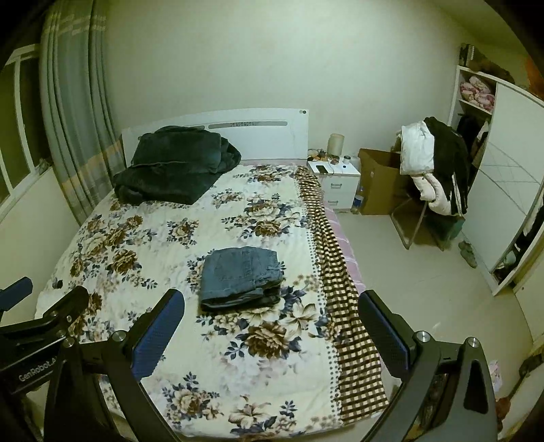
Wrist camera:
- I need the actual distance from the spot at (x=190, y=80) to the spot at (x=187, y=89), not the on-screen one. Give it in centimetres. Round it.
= 8
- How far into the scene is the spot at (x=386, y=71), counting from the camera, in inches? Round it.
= 52
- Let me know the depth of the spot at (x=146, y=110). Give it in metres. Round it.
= 1.43
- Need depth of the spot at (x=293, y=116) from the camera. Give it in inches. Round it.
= 64
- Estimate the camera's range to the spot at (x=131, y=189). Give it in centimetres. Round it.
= 118
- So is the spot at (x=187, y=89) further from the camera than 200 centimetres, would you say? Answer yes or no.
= no
